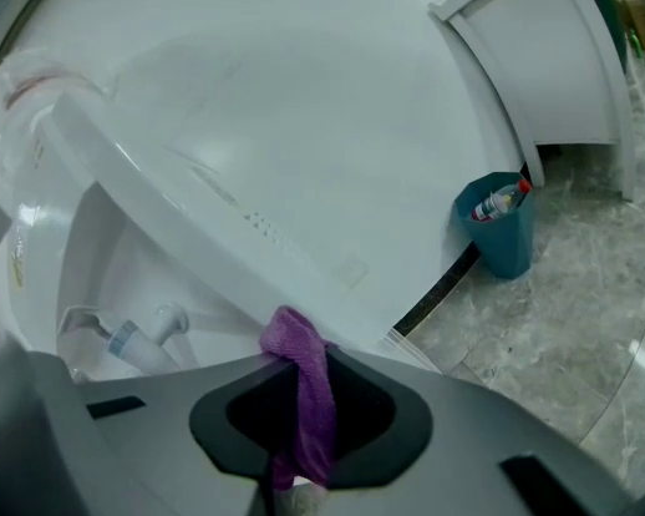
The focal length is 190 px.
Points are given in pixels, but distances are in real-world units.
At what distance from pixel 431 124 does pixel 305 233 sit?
48.2 cm

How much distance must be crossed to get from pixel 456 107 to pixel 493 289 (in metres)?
0.590

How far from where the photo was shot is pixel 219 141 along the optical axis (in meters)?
0.368

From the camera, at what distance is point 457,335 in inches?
19.37

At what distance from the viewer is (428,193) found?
0.487m

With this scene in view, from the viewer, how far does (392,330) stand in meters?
0.613

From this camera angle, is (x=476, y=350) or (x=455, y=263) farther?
(x=455, y=263)

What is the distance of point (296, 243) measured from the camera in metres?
0.467

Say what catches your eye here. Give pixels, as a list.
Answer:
- teal plastic bin (497, 228)
- grey marble floor (582, 315)
- white water dispenser (163, 205)
- purple cloth (310, 408)

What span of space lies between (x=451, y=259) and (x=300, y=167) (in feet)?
1.806

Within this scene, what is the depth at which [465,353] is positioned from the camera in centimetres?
44.1

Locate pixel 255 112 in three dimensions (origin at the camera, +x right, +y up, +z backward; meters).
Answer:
(-0.155, 0.340, -0.362)

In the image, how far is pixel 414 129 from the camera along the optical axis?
1.405 feet

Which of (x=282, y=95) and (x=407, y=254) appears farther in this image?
(x=407, y=254)

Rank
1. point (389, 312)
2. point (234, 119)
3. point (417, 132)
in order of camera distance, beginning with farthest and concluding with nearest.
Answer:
point (389, 312) > point (417, 132) > point (234, 119)

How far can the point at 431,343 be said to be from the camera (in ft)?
1.778

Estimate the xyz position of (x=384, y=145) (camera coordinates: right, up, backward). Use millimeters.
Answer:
(160, 291, -432)

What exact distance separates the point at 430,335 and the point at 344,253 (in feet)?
1.366
